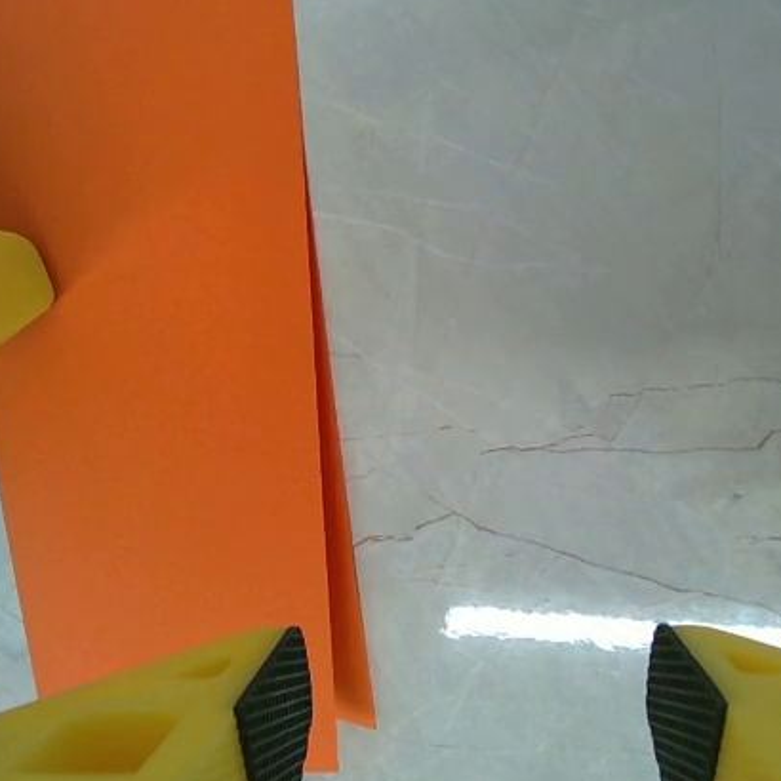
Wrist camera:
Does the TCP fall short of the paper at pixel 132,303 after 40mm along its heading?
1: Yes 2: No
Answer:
1
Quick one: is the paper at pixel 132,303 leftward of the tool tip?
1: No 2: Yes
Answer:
2
